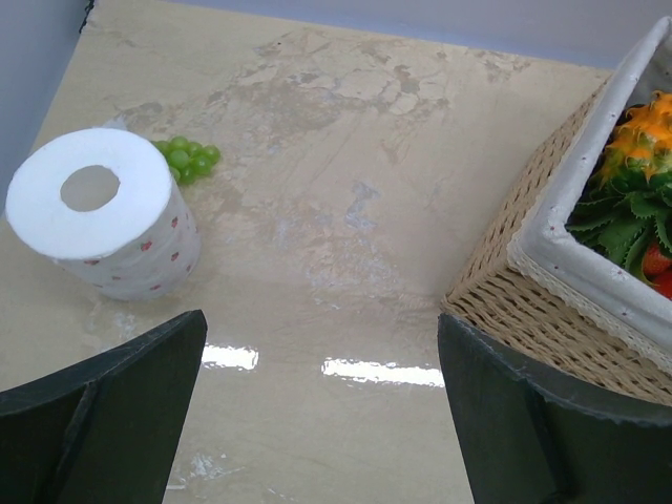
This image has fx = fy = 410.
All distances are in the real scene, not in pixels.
### How far would I have to move to get from the spot at pixel (129, 371) to the spot at pixel (165, 279) in a straight line?
28.6cm

### Report the depth value at the spot at pixel (418, 352).
38.9cm

### I need to know if the spot at pixel (165, 279) is closer than 15cm to the camera.
no

### Less than 20cm from the camera: is that where the spot at pixel (129, 371) is?
yes

